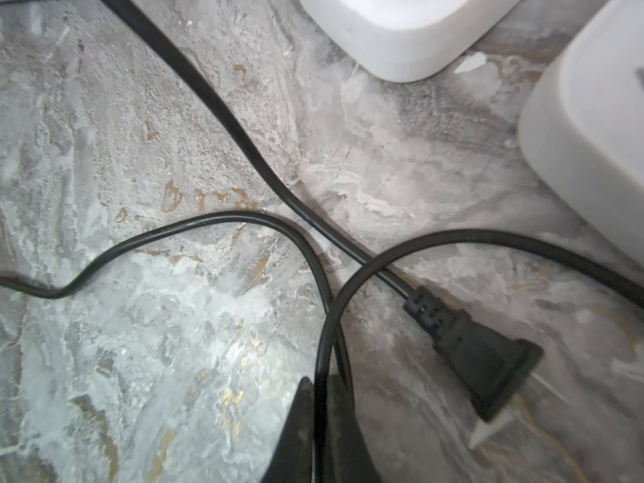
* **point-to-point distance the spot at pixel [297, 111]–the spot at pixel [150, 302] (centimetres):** 12
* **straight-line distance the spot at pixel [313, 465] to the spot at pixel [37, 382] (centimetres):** 18
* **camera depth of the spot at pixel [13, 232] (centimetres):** 17
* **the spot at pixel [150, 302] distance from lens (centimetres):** 14
